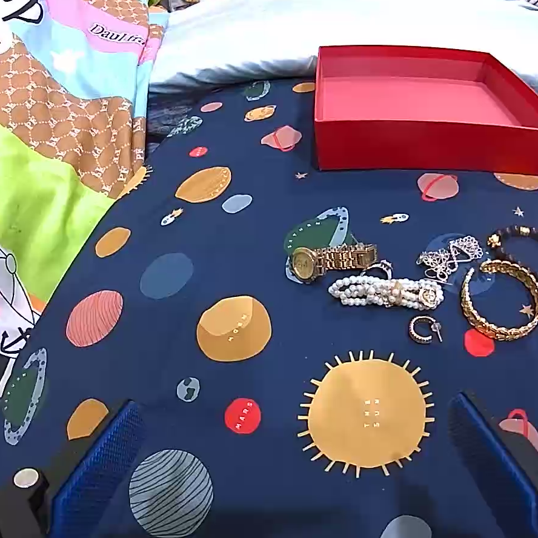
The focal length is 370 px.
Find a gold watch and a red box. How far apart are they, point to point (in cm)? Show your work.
Gold watch: at (311, 264), depth ~ 23.1 cm
Red box: at (425, 108), depth ~ 37.6 cm
Gap across the image ~ 23.9 cm
Depth gap = 37.6 - 23.1 = 14.5 cm
Distance = sqrt(gap across the image**2 + depth gap**2) = sqrt(23.9**2 + 14.5**2) = 28.0 cm
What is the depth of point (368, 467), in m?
0.16
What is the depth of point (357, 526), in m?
0.14
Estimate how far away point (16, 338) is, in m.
0.27
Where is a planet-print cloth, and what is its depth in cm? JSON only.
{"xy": [297, 521], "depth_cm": 14.9}
